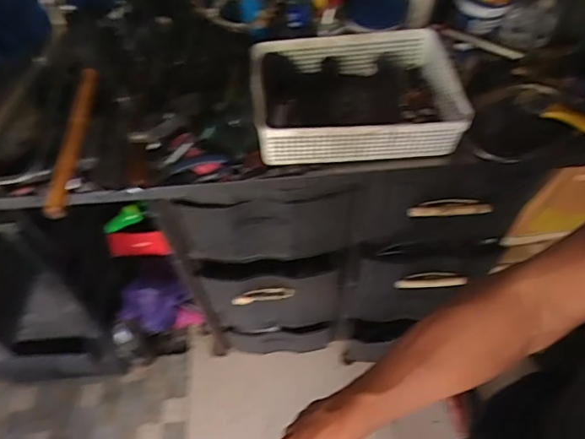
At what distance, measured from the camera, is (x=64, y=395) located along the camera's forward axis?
1.429 metres

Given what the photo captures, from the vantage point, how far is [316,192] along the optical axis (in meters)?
0.801

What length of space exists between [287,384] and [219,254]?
619 millimetres

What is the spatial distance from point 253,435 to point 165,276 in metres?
0.512

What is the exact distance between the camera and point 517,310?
421 millimetres

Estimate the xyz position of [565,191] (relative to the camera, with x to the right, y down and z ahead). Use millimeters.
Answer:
(522, -54, 914)

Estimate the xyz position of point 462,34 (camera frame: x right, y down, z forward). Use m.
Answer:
(0.322, -0.352, 0.906)

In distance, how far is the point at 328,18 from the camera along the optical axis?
0.845 meters

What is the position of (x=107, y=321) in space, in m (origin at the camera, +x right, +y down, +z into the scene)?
(-0.484, 0.266, 1.238)

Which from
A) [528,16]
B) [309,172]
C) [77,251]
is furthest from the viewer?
[77,251]

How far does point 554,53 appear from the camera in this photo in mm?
891

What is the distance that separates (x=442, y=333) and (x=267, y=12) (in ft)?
1.604

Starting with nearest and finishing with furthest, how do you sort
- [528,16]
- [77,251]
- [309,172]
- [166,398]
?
[309,172] < [528,16] < [77,251] < [166,398]

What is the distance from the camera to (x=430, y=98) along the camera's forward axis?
0.838 m

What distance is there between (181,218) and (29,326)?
610 mm

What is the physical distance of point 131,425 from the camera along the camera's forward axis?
1355 mm

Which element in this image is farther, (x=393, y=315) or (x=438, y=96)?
(x=393, y=315)

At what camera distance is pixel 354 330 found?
1.342 meters

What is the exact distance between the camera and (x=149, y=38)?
2.630 ft

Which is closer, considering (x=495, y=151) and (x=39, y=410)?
(x=495, y=151)

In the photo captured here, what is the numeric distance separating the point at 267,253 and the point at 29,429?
0.987 meters

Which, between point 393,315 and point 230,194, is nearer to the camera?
point 230,194

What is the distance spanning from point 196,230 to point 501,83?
0.634m
